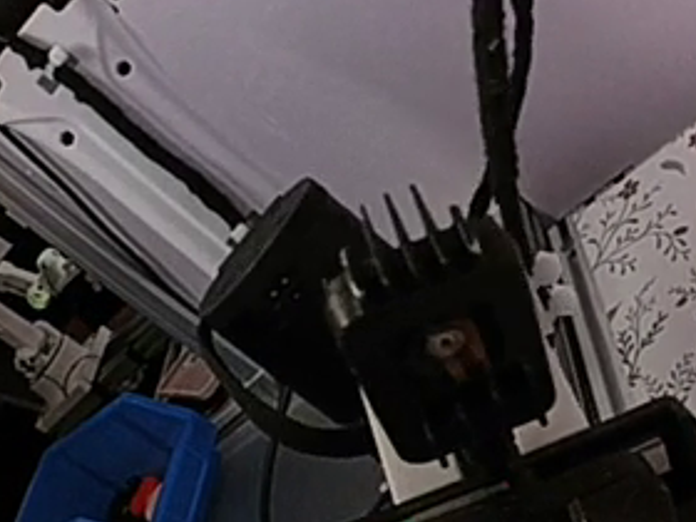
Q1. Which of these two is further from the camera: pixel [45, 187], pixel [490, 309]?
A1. Pixel [45, 187].

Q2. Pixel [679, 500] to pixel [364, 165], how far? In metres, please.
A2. About 0.534 metres.

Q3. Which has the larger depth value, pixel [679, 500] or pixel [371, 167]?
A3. Pixel [371, 167].

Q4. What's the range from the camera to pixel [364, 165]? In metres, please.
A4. About 0.700 metres.

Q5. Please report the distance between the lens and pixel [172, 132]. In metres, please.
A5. About 0.328 metres.

